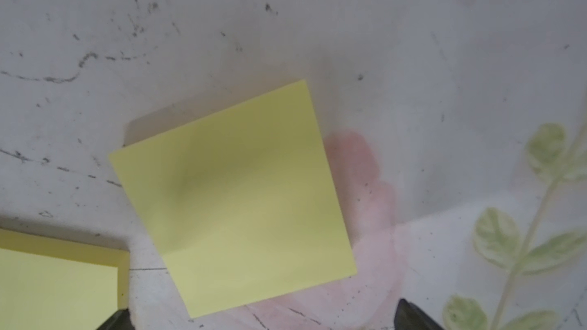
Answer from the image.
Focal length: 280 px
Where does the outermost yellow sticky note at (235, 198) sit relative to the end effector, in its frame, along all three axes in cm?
1.1 cm to the left / 3.0 cm up / 2.8 cm forward.
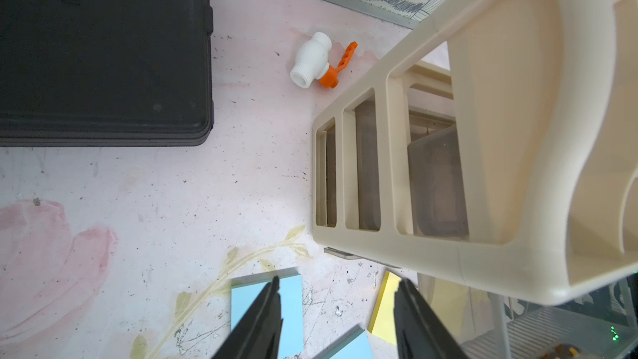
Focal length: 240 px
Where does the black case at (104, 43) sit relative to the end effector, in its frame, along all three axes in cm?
18.9 cm to the left / 7.8 cm up / 15.0 cm forward.
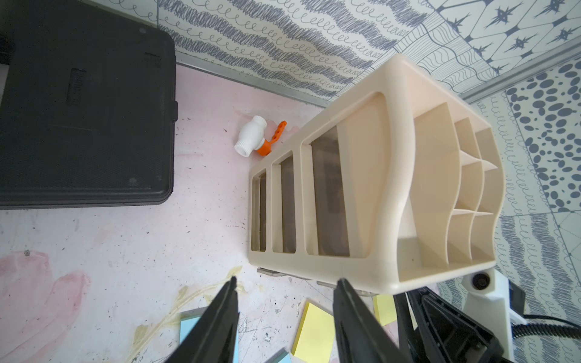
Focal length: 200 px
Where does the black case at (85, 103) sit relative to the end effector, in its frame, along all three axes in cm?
22.1 cm to the left / 5.4 cm up / 17.1 cm forward.
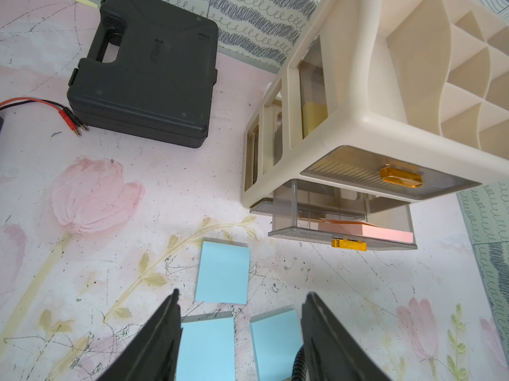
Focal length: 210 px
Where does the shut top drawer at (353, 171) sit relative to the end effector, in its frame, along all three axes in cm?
11.1 cm to the right / 0.3 cm up / 13.3 cm forward.
